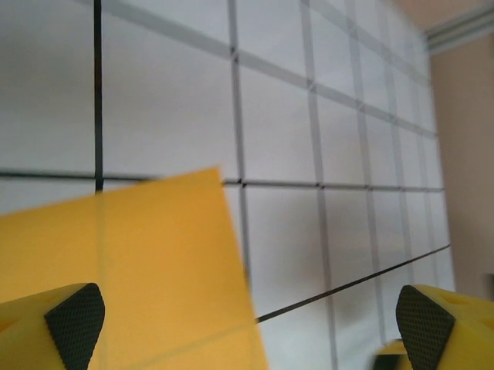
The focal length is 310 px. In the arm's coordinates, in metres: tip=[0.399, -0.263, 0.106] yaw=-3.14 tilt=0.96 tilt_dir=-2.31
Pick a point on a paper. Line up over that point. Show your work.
Paper: at (139, 254)
Going straight down, the gripper lands at: (125, 275)
Error right in the picture: about 0.007 m
Error up in the picture: about 0.011 m
Picture right, in the arm's axes = (cos(yaw), sin(yaw)) = (cos(-3.14), sin(-3.14)) = (-1.000, -0.002)
Picture up, in the arm's axes = (-sin(yaw), cos(yaw)) = (0.002, -1.000)
Move = error right * picture right + error up * picture up = 0.007 * (-1.000, -0.002) + 0.011 * (0.002, -1.000) = (-0.007, -0.011) m
Goal = tip + move = (0.399, -0.263) + (-0.007, -0.011) = (0.392, -0.274) m
Length of the move = sqrt((-0.007)^2 + (-0.011)^2) = 0.013 m
Lined up before moving (within 0.02 m)? 0.013 < 0.02, so yes
